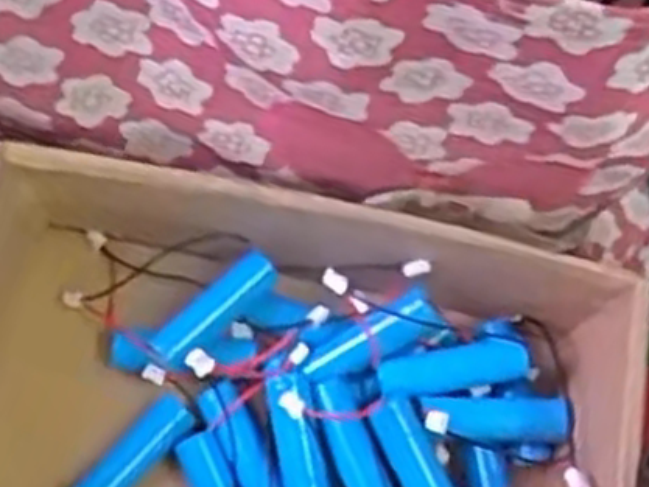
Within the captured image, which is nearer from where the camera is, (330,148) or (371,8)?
(371,8)

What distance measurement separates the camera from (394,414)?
354 mm

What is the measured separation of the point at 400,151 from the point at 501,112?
35mm

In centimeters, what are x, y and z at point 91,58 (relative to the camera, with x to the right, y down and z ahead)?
(-7.0, -5.5, 31.5)

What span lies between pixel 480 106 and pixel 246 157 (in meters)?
0.08

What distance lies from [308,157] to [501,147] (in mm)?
59

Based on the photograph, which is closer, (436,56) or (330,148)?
(436,56)

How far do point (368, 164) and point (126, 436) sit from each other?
0.12m

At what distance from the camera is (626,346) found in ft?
1.10

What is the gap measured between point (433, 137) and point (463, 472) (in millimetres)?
122

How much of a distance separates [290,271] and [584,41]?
15.4cm

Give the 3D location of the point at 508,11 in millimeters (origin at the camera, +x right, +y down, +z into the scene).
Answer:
(41, -52, 242)

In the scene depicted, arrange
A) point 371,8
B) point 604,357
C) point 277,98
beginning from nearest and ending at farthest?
point 371,8 < point 277,98 < point 604,357

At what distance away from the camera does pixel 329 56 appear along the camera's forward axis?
27.2 centimetres

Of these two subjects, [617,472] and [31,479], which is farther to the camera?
[31,479]

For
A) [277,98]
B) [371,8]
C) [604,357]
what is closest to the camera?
[371,8]

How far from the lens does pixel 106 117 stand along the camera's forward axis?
33.6cm

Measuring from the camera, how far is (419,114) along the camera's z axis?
0.30 metres

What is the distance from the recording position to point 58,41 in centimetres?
30.4

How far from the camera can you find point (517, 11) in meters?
0.24

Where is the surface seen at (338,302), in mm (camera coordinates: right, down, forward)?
(4, 20, 367)

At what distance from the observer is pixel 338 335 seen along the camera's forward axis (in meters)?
0.36

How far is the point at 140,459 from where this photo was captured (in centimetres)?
35.4
